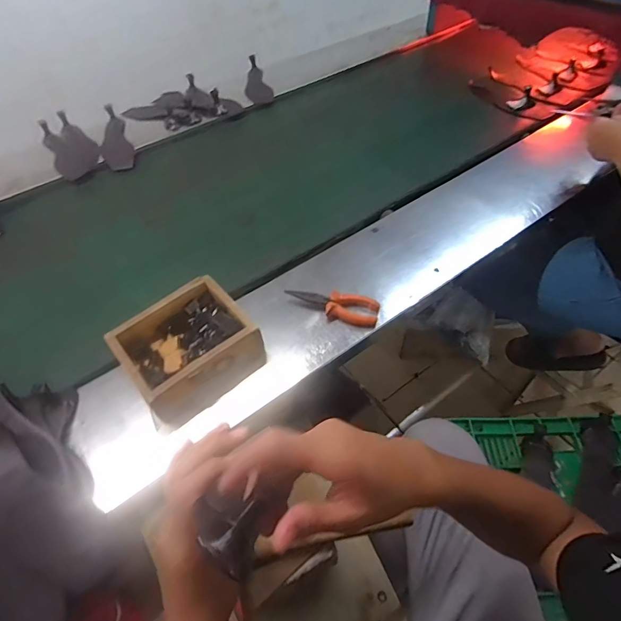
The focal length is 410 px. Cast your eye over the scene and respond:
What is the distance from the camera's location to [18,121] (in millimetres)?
1547

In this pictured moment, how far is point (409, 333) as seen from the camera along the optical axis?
1.389 meters

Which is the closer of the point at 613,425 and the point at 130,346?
the point at 130,346

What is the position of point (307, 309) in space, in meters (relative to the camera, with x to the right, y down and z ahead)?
(-0.006, -0.001, 0.677)

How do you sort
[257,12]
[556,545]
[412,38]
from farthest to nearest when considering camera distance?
[257,12] → [412,38] → [556,545]

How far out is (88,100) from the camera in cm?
163.0

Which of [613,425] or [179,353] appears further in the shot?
[613,425]

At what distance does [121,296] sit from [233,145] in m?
0.556

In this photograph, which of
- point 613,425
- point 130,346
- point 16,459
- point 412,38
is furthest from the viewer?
point 412,38

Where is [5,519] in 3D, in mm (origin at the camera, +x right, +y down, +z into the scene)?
(-351, 241, 466)

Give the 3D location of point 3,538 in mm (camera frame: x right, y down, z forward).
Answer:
(-349, 259, 461)

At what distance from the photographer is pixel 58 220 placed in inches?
34.75

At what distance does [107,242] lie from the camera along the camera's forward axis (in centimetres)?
84.0

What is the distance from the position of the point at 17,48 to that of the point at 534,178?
1768mm

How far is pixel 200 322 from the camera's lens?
0.623 m

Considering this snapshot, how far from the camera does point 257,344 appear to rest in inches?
23.61

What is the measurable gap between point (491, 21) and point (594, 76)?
357mm

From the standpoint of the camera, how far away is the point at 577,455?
0.732 meters

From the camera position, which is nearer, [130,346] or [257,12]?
[130,346]

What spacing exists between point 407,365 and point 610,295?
802 mm

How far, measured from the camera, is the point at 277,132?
116.0cm

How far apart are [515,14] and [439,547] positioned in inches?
56.40

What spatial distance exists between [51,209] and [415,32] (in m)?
1.260
